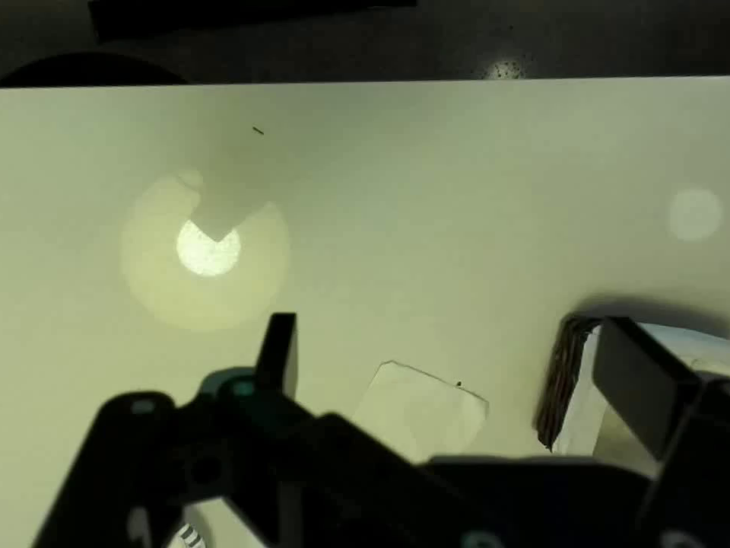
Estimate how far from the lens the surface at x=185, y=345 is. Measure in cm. The depth is 46.3 cm.
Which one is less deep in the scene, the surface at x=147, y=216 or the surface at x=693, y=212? Looks like the surface at x=147, y=216.
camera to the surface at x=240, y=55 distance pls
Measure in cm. I'd estimate 120.0 cm.
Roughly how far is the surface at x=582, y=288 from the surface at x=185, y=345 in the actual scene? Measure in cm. Approximately 37.3 cm.
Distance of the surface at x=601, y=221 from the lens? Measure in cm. Around 53.7 cm.
